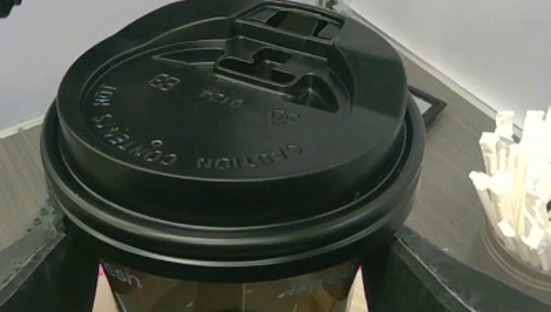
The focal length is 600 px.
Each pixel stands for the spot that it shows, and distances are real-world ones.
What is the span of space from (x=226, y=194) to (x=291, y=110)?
0.087 ft

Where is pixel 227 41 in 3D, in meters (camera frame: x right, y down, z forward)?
(-0.012, -0.028, 0.145)

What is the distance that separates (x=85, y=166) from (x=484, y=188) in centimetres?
41.3

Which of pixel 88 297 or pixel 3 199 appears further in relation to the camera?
pixel 3 199

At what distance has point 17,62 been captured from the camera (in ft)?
2.777

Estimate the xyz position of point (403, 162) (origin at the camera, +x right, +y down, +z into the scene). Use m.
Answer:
(0.025, 0.001, 0.121)

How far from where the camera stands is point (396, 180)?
0.117 meters

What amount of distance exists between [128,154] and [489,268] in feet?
1.553

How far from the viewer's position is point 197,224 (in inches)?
4.11

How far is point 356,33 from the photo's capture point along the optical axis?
0.469ft

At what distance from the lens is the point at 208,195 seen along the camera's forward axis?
10.2 cm

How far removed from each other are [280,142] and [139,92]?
3.4 cm

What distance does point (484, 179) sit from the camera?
475mm

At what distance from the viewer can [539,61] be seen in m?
0.771

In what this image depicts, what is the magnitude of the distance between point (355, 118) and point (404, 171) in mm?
14

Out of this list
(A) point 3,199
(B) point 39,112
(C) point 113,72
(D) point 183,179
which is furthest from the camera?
(B) point 39,112

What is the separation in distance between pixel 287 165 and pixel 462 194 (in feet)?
2.217

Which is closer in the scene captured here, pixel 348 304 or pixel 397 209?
pixel 397 209

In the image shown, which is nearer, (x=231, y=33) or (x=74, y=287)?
(x=74, y=287)

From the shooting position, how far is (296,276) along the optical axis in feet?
0.372

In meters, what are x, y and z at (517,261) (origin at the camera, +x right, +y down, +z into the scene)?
(0.194, 0.085, 0.489)

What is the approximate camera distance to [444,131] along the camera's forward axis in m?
0.822

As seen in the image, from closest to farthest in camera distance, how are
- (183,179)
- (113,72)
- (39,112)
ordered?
(183,179) < (113,72) < (39,112)
